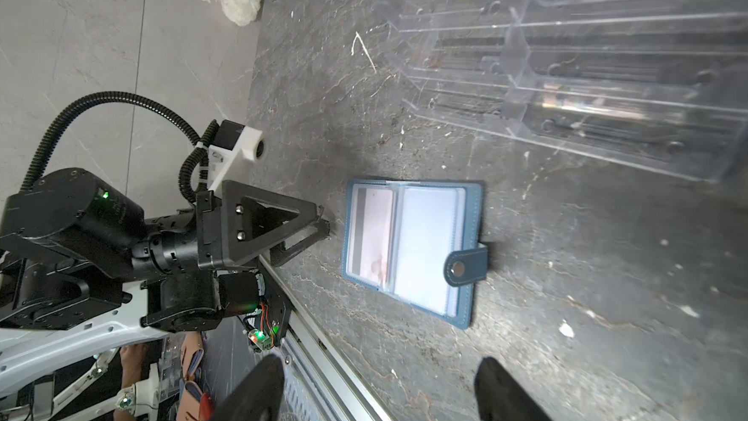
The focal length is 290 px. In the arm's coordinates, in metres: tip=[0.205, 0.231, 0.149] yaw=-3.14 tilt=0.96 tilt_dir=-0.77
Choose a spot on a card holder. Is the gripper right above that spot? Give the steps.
Card holder: at (413, 222)
Where the gripper would land: (525, 309)
Gap right in the picture ≈ -0.087 m
Gap up in the picture ≈ 0.059 m
Picture right, in the arm's axes = (cos(yaw), sin(yaw)) = (cos(-3.14), sin(-3.14)) = (-1.000, -0.002)
Picture up, in the arm's axes = (-sin(yaw), cos(yaw)) = (0.002, -1.000)
Move = gap right × picture right + gap up × picture up = -0.087 × (-1.000, -0.002) + 0.059 × (0.002, -1.000) = (0.087, -0.059) m
New position = tip + move = (0.205, 0.231) + (0.087, -0.059) = (0.292, 0.172) m
Length of the move = √(0.087² + (-0.059)²) = 0.105 m
Lined up (within 0.02 m)? 0.105 ≥ 0.02, so no
